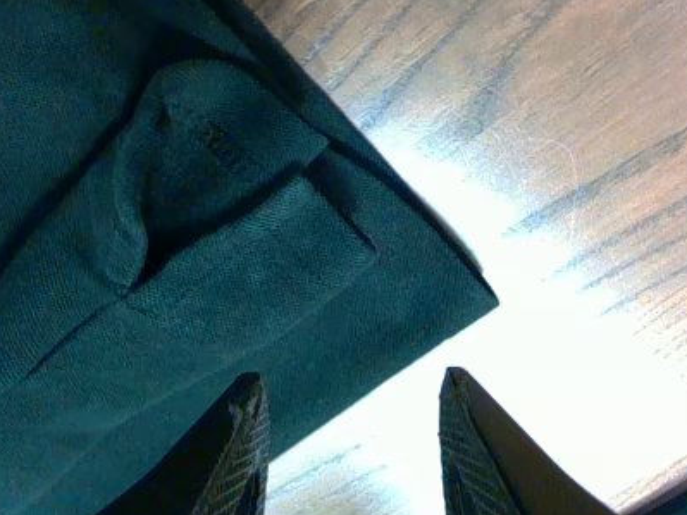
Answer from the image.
To face the dark fabric seen at (x=116, y=228) head-on, the hand should translate 2.6 inches left and 0.1 inches up.
Projected onto the approach axis, the distance from the fingertips to the dark fabric seen at (x=116, y=228) comes to 2.6 inches.
